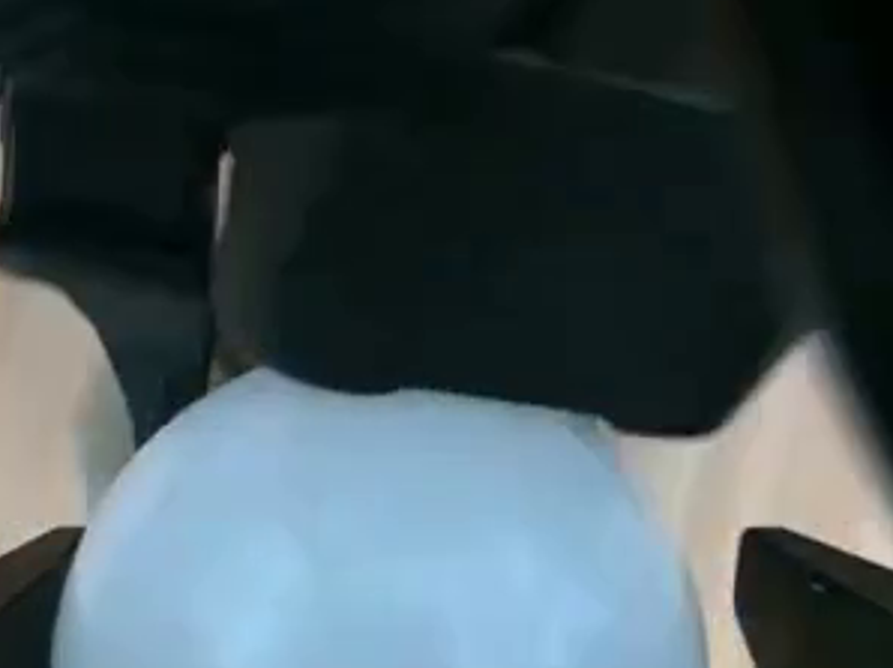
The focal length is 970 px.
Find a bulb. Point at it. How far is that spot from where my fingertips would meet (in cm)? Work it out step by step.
Where the fingertips would meet: pixel (431, 562), depth: about 10.9 cm
Bulb: pixel (382, 645), depth: about 7.9 cm
Ahead = object depth - fingertip depth = 7.9 - 10.9 = -3.0 cm
Right of the fingertips: about -0.7 cm
Down from the fingertips: about 0.2 cm
Straight-line distance = sqrt(ahead^2 + right^2 + down^2) = sqrt((-3.0)^2 + (-0.7)^2 + 0.2^2) = 3.1 cm
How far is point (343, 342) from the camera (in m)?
0.08
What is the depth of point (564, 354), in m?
0.08
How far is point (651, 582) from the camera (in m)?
0.08
